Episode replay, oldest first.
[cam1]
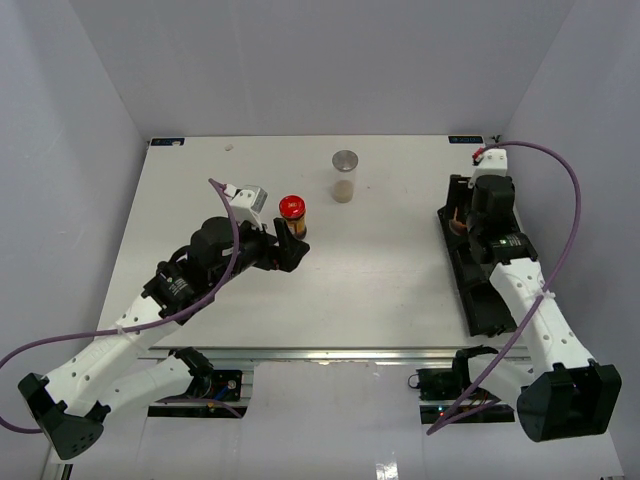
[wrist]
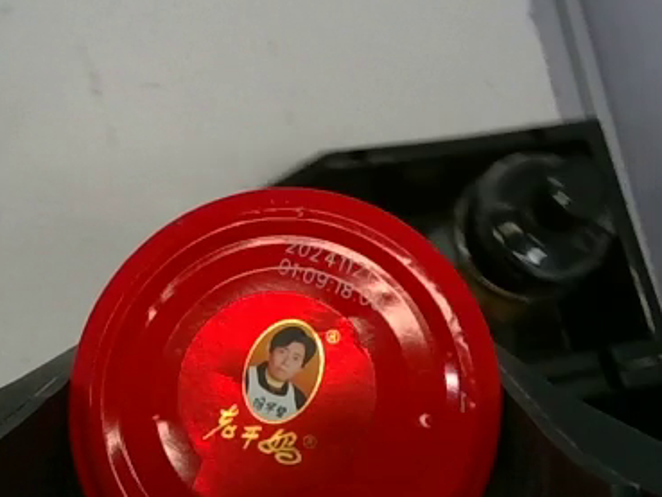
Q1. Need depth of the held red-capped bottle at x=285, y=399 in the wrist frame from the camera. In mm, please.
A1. Roughly 103 millimetres from the viewpoint.

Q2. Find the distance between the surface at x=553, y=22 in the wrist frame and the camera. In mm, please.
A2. The depth is 466 millimetres.

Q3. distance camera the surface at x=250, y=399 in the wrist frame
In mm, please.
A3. Maybe 102 millimetres.

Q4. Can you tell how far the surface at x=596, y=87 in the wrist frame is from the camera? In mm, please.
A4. Maybe 467 millimetres.

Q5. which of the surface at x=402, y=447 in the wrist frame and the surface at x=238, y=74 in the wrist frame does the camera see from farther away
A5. I think the surface at x=238, y=74 in the wrist frame.

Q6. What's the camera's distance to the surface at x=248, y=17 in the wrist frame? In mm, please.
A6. Maybe 420 millimetres.

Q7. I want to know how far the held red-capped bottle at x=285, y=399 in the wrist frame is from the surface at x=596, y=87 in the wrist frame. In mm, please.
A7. Somewhere around 427 millimetres.

